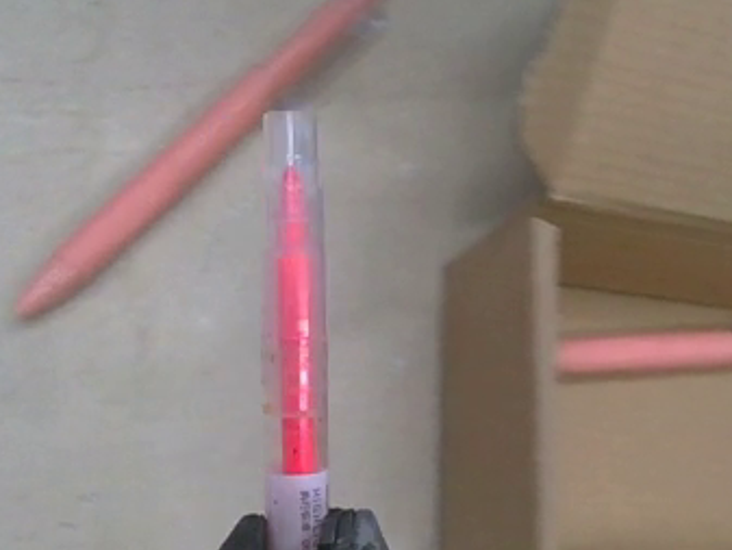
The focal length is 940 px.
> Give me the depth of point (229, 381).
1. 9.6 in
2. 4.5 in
1
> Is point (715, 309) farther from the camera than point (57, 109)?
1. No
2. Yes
2
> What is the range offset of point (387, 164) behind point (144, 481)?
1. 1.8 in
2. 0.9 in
1
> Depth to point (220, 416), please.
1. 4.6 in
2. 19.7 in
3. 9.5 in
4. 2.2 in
3
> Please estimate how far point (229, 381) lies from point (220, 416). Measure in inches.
0.4 in
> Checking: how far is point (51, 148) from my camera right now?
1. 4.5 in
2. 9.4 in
2
